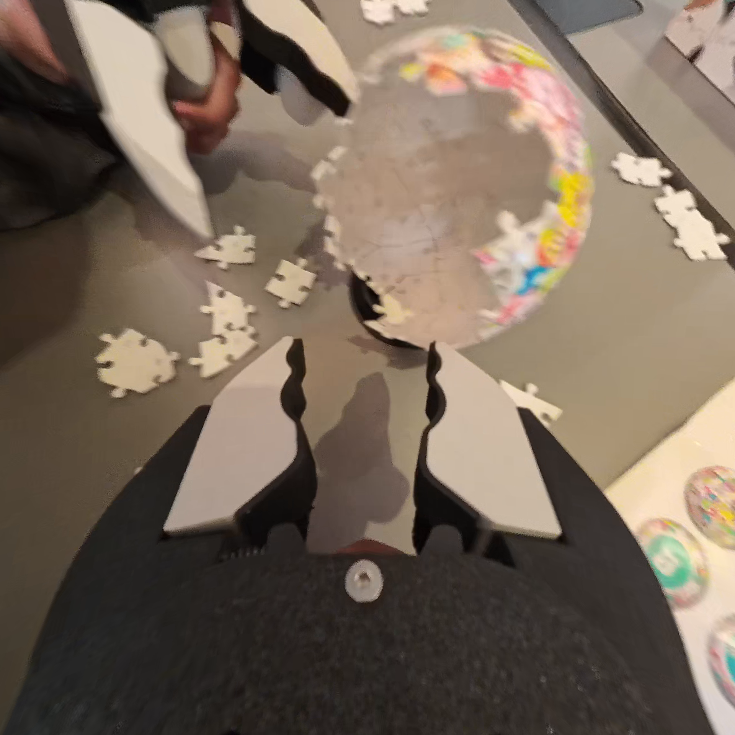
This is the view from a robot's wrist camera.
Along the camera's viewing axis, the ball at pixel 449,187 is 4.4 in out.
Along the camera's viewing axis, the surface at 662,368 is 8.1 in out.
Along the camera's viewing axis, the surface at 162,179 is 5.4 in out.
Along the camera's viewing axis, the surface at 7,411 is 7.8 in out.
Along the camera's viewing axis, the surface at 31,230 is 9.3 in out.
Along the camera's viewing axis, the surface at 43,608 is 6.7 in out.
